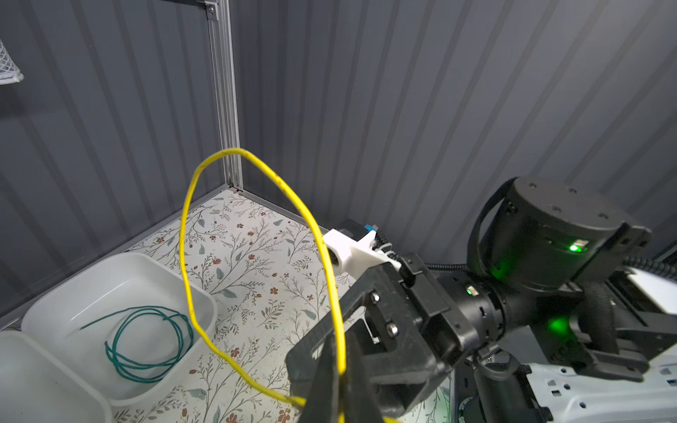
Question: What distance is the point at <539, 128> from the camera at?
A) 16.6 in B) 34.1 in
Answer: A)

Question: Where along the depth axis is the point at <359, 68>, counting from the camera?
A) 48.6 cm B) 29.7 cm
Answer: A)

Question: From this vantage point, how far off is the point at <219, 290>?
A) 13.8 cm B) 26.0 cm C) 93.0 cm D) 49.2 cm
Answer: D)

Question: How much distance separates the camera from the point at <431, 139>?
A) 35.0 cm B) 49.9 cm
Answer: B)

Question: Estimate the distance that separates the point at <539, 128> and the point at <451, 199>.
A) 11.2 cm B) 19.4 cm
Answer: B)

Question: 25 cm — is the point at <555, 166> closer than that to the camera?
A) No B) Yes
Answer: A)

